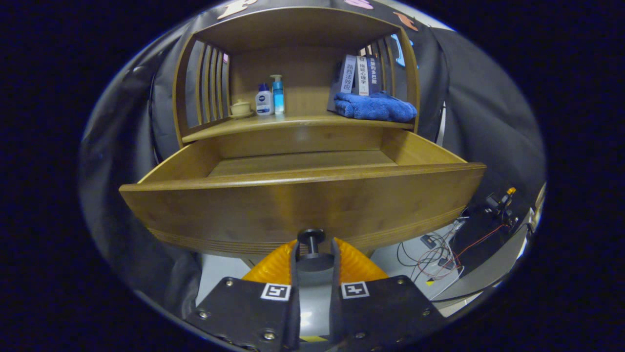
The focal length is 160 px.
Taking depth into account, the countertop at (302, 122) and the saucer at (241, 115) are 32 cm apart.
Given the wooden cabinet at (298, 74) and the countertop at (302, 122), the farther one from the lens is the wooden cabinet.
From the viewpoint of this photo, the saucer at (241, 115) is 46 cm away.
From where the picture was taken, the folded blue towel at (376, 106) is about 28 cm away.
The picture puts the spot at pixel (217, 248) at a depth of 16 cm.
Going straight from the folded blue towel at (376, 106) to the spot at pixel (405, 265) covers 73 cm.
